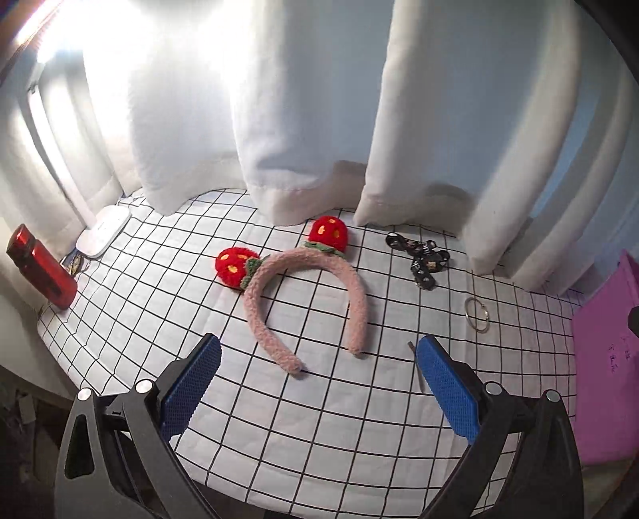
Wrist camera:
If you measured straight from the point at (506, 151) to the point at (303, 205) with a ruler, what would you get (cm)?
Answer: 30.6 centimeters.
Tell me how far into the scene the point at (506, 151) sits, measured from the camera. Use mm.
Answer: 224 millimeters.
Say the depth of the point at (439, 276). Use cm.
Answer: 33.2 centimeters.
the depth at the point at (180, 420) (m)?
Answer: 0.063 meters.
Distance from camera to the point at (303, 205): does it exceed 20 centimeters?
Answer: Yes.
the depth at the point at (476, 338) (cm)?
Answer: 27.5 centimeters.
